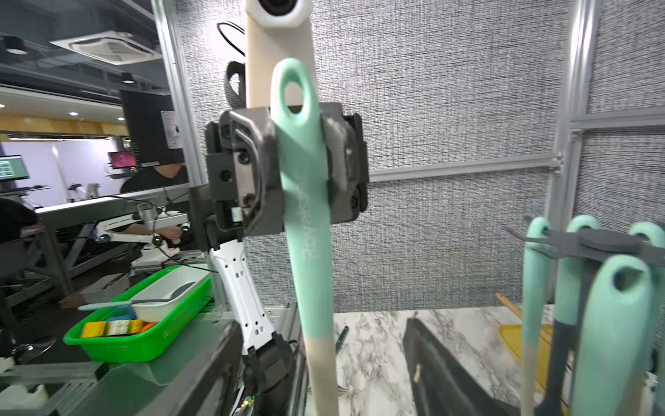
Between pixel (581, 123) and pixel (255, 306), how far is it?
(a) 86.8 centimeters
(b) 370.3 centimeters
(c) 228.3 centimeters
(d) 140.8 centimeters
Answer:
a
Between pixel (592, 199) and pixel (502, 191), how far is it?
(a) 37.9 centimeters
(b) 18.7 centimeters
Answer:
b
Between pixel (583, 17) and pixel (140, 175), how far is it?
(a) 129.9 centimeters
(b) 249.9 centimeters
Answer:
a
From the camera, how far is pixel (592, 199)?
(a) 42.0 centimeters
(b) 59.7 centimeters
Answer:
b
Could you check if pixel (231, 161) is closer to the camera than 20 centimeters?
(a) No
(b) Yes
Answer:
b
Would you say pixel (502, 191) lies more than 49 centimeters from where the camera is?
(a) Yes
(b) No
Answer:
a
